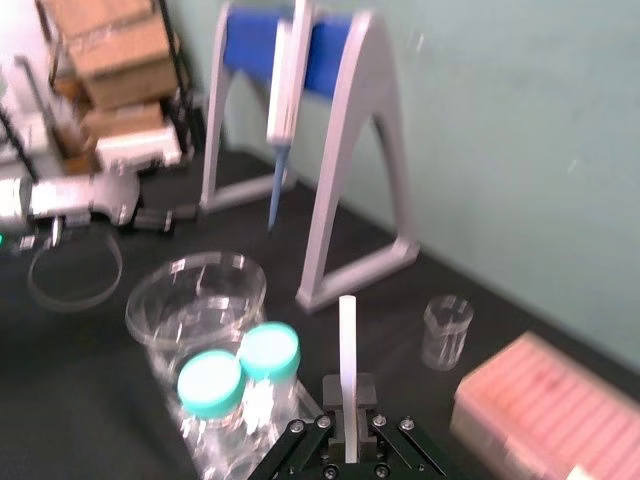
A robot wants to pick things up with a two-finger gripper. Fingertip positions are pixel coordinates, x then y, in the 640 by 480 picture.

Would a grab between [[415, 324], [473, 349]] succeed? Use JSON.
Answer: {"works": true}

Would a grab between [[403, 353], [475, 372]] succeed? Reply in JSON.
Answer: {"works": false, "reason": "slips"}

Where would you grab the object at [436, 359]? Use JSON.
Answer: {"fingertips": [[410, 328], [478, 345]]}

